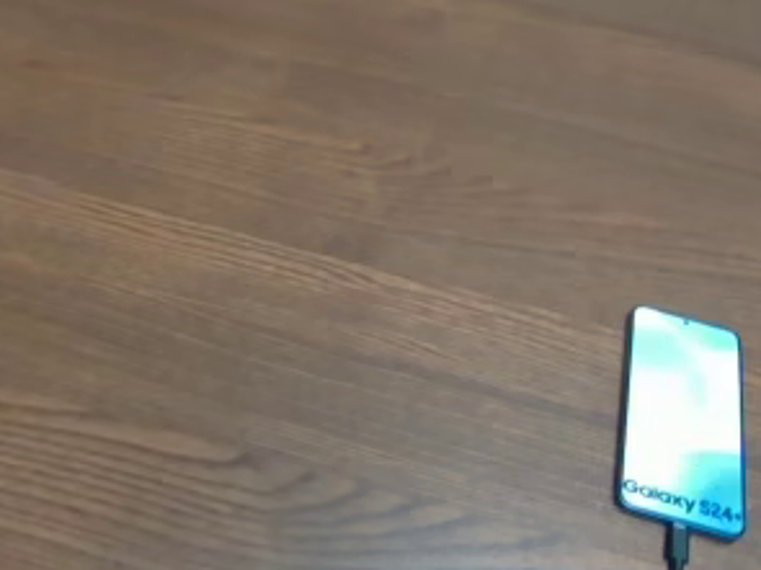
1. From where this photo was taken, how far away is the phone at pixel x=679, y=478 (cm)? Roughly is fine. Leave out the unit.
50
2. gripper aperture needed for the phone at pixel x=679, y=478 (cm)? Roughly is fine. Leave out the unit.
8
